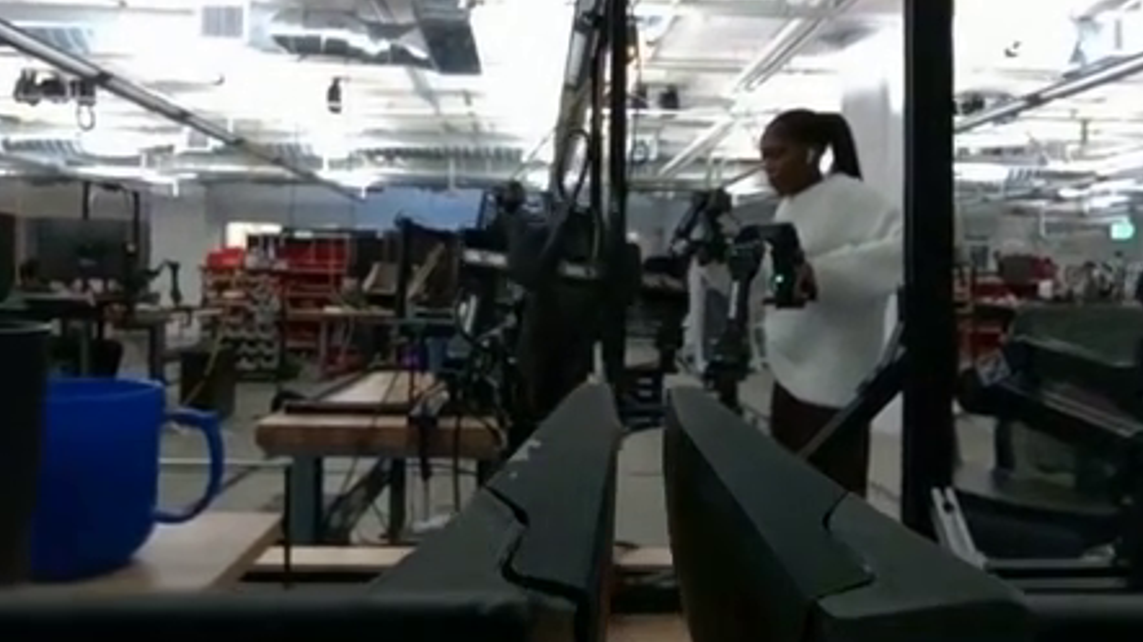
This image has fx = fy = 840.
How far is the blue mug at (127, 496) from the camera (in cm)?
44.1
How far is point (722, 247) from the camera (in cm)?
67.8
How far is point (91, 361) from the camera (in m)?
5.471
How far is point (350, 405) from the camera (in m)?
1.981
